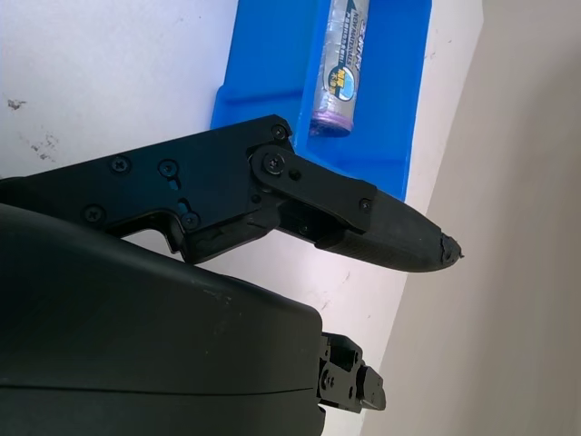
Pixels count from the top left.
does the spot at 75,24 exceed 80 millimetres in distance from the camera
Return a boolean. true
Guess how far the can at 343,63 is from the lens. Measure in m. It's 0.221 metres away.
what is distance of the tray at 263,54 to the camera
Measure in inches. Roughly 7.7 inches.
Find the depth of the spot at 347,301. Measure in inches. Roughly 15.4 inches from the viewpoint.
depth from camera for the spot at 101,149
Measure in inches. The camera is 6.6 inches from the spot at 101,149.
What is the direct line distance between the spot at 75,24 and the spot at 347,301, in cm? 33.0 centimetres or so.
